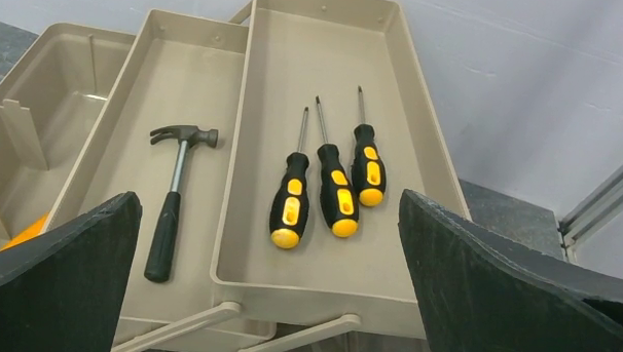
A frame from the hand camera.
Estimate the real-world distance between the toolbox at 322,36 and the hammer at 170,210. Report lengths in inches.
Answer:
10.5 in
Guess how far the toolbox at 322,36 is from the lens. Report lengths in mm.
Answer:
500 mm
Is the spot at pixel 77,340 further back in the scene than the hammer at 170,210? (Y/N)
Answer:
N
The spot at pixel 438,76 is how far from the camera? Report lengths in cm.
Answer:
59.2 cm
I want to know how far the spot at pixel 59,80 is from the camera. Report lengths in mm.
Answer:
560 mm
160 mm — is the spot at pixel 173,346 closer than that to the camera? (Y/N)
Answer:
N
